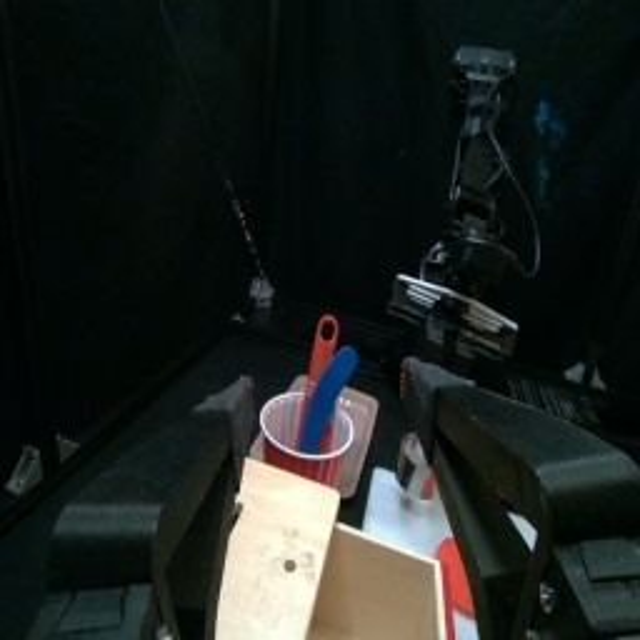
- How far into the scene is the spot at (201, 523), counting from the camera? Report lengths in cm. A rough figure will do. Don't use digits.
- eleven centimetres
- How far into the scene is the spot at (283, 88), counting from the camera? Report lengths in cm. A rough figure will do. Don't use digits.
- eighty-four centimetres
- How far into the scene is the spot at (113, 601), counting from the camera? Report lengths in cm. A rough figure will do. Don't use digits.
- seven centimetres
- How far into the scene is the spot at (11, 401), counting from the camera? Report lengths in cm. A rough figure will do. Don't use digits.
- thirty-nine centimetres
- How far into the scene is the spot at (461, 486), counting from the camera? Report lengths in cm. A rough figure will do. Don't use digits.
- eleven centimetres
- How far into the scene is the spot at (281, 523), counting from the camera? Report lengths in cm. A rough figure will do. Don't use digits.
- twenty-eight centimetres
